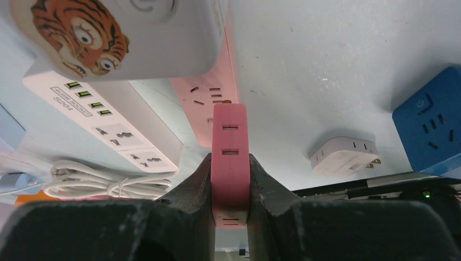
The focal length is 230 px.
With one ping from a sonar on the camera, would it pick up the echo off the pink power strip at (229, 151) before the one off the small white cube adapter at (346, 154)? Yes
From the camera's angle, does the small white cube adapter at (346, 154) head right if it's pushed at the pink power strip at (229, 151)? No
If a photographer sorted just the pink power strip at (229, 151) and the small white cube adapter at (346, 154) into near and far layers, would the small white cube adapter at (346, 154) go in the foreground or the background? The background
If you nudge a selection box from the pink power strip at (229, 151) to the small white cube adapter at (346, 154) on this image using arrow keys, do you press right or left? Right
